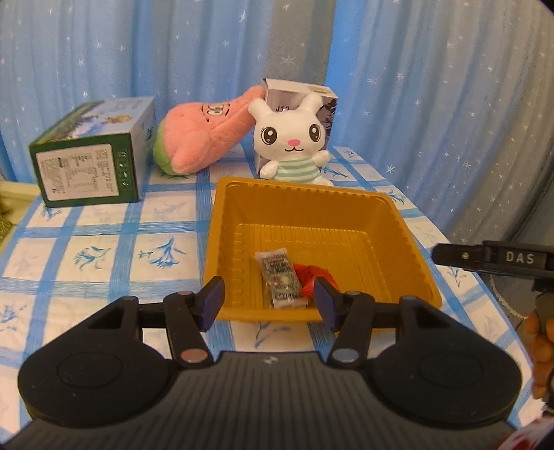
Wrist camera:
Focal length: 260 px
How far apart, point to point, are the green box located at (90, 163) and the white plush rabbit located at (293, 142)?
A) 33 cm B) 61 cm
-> A
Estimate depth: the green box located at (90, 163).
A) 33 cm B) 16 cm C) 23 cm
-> A
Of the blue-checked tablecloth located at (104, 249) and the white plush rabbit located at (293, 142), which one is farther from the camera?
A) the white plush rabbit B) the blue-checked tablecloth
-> A
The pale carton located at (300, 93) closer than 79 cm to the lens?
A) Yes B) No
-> A
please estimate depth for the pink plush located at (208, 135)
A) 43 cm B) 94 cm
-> A
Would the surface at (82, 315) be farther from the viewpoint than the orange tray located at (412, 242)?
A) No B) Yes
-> A
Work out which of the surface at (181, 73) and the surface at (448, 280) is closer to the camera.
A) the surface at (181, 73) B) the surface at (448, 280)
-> B
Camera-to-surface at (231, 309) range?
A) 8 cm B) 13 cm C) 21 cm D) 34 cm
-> C
